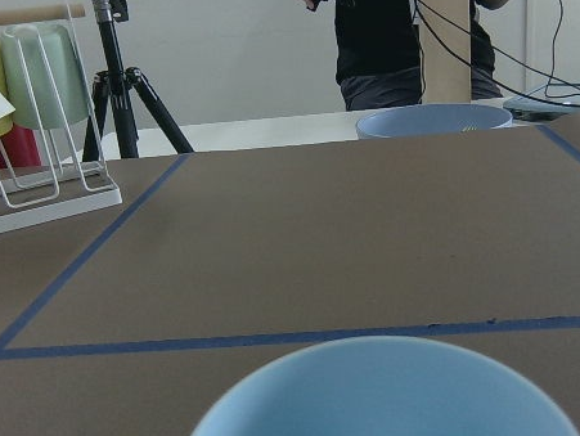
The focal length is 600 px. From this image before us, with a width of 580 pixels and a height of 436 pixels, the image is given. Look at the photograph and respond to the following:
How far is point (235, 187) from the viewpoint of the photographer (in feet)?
1.841

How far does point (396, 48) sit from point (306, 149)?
3.183 feet

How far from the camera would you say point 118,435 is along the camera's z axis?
0.259 meters

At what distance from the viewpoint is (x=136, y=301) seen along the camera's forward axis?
37.1 centimetres

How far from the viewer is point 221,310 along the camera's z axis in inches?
13.68

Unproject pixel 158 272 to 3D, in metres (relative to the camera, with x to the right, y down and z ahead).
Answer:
(-0.087, 0.036, 0.406)

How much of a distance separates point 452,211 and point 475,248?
0.219 feet

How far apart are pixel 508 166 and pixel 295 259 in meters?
0.242

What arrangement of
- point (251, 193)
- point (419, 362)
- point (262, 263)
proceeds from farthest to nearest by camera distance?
point (251, 193)
point (262, 263)
point (419, 362)

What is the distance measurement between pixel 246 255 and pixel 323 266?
61mm

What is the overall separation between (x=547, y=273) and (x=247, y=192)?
0.280 meters

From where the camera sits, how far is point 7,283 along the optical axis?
1.371ft

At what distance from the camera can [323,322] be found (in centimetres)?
32.2

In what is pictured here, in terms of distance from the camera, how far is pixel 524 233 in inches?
15.48

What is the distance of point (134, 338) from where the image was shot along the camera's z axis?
0.331 meters

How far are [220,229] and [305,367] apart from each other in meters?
0.325

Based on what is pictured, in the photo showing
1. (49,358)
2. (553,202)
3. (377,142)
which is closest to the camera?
(49,358)

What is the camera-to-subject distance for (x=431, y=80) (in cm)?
120.7

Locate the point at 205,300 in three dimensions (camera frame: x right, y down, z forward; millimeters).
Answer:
(-50, 49, 362)

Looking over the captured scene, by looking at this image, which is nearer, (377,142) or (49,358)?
(49,358)

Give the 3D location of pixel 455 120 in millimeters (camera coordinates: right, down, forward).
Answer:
(230, -136, 817)

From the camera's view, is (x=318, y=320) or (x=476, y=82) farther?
(x=476, y=82)

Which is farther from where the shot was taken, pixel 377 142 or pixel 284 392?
pixel 377 142
